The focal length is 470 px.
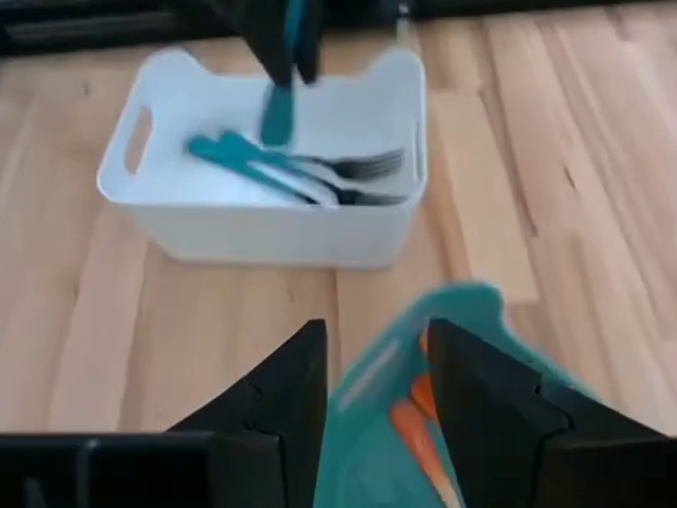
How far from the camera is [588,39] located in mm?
434

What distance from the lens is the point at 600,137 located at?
1.224ft

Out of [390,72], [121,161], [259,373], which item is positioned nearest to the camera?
[259,373]

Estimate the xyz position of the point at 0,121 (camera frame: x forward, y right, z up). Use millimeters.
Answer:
(422, -309, 121)

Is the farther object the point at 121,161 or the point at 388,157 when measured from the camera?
the point at 388,157

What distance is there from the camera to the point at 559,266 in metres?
0.32

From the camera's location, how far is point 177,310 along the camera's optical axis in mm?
315

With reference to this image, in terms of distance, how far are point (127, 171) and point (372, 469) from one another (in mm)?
238

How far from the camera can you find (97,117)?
41.7cm

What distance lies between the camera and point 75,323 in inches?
12.37

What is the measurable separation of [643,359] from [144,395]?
0.31 metres

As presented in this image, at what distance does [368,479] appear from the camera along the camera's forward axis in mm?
251

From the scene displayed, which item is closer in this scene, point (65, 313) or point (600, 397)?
point (600, 397)

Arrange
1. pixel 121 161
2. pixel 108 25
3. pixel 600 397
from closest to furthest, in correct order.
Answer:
pixel 600 397
pixel 121 161
pixel 108 25

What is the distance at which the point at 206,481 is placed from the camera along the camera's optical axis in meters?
0.04

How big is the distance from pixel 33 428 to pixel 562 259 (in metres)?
0.36

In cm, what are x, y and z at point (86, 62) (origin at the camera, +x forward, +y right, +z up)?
(46.1, -25.1, 19.1)

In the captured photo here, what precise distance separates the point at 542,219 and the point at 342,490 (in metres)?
0.23

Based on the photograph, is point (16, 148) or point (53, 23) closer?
point (16, 148)

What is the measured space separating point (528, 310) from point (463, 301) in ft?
0.33

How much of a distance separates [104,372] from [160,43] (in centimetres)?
33.7

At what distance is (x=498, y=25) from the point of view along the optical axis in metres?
0.45

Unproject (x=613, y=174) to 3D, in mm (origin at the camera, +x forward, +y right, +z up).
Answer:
(354, 211, 61)
